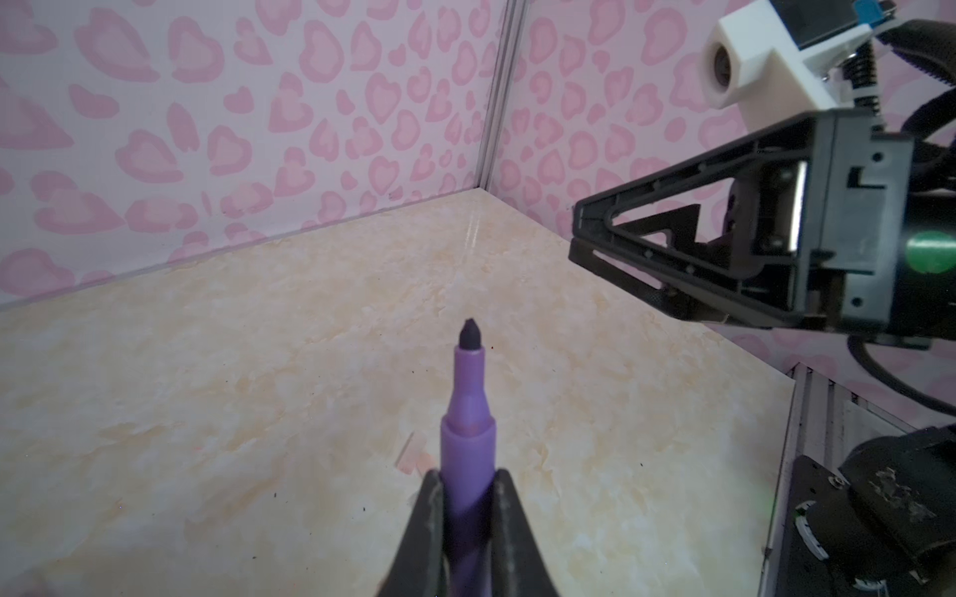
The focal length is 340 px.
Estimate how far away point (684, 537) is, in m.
0.328
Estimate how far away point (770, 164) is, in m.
0.115
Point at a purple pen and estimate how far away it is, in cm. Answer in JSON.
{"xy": [469, 430], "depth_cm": 7.5}
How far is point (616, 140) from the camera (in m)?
0.652
